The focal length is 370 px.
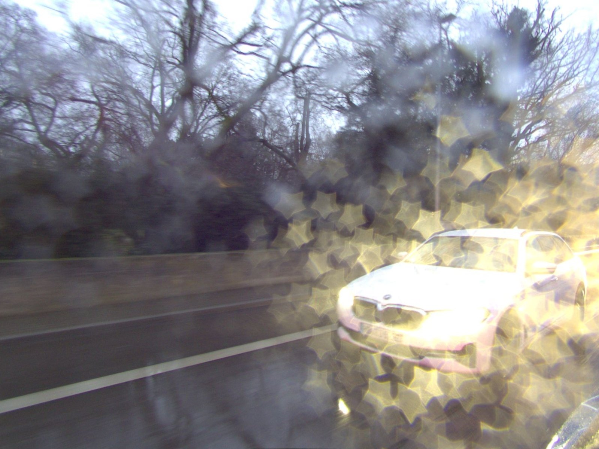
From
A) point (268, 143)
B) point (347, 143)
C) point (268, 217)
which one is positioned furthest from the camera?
point (268, 143)

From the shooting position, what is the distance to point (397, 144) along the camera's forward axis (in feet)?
44.6

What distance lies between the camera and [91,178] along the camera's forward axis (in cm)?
722

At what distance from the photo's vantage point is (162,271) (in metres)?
6.64

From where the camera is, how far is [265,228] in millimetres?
9594

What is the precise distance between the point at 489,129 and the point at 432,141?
9.30 ft

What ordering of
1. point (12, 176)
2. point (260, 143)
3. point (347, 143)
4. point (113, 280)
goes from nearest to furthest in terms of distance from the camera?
point (113, 280), point (12, 176), point (347, 143), point (260, 143)

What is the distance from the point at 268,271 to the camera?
825cm

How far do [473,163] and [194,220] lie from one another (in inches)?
505

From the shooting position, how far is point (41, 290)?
5.48 metres

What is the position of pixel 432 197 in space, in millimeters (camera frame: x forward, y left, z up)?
(17241, -6170, 1195)

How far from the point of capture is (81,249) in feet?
23.4

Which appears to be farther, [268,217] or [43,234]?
[268,217]

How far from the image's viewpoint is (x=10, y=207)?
6343 millimetres

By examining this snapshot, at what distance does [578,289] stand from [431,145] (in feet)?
39.5

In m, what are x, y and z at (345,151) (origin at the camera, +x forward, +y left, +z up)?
(12.13, -1.49, 2.28)

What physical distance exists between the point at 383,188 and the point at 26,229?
10030mm

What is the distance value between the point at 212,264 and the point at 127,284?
1.61 meters

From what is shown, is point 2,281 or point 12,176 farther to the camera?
point 12,176

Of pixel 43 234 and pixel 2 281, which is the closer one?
pixel 2 281

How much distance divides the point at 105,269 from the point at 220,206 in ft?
11.1

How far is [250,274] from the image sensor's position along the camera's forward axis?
792cm

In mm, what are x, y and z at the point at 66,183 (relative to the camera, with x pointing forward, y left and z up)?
(7038, 4452, 744)
